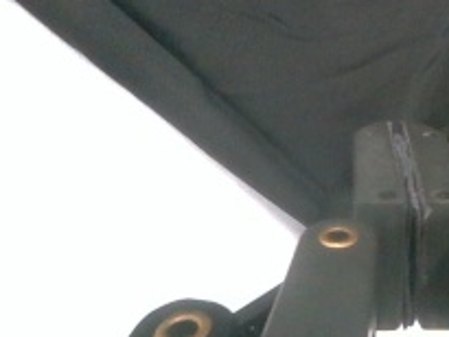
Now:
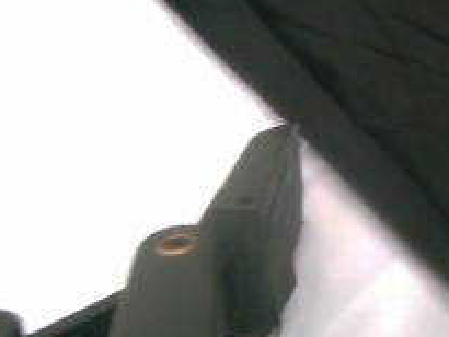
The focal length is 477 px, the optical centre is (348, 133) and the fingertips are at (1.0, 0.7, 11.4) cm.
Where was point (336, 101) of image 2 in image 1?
[186, 66]
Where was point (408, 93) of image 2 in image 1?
[271, 55]
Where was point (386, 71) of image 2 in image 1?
[241, 31]
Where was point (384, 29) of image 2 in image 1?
out of view
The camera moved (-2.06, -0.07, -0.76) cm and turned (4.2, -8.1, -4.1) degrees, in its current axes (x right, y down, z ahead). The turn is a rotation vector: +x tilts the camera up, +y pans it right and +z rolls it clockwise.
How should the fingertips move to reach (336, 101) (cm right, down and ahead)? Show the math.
In image 1: (186, 66)
Lens distortion: small
Without the rotation = (186, 66) rotated by (-4.2, 8.1, 4.1) degrees = (263, 95)
Parallax in x = 263 − 336 = -73 px
Pixels from centre = 263 − 348 = -85 px
Depth = (focal length × move right − pixels from centre × move ahead) / parallax = (477 × (-2.06) − (-85) × (-0.76)) / (-73) = (-982.62 − 64.6) / (-73) = -1047.22 / (-73) = 14.3 cm
Right of the camera = (x − centre x) × depth / focal length = (336 − 348) × 14.3 / 477 = -0.4 cm
Down from the camera = (y − centre y) × depth / focal length = (101 − 133) × 14.3 / 477 = -1.0 cm
Offset = (right, down, depth) − fingertips = (-0.4, -1.0, 14.3) − (1.0, 0.7, 11.4) = (-1.4, -1.7, 2.9) cm
Between the fingers? no
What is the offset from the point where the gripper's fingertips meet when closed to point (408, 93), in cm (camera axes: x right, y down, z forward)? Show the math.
In image 1: (271, 55)
Lens distortion: small
Without the rotation = (271, 55) rotated by (-4.2, 8.1, 4.1) degrees = (344, 88)
Parallax in x = 344 − 408 = -64 px
Pixels from centre = 344 − 348 = -4 px
Depth = (focal length × move right − pixels from centre × move ahead) / parallax = (477 × (-2.06) − (-4) × (-0.76)) / (-64) = (-982.62 − 3.04) / (-64) = -985.66 / (-64) = 15.4 cm
Right of the camera = (x − centre x) × depth / focal length = (408 − 348) × 15.4 / 477 = 1.9 cm
Down from the camera = (y − centre y) × depth / focal length = (93 − 133) × 15.4 / 477 = -1.3 cm
Offset = (right, down, depth) − fingertips = (1.9, -1.3, 15.4) − (1.0, 0.7, 11.4) = (0.9, -2.0, 4.0) cm
Between the fingers? no
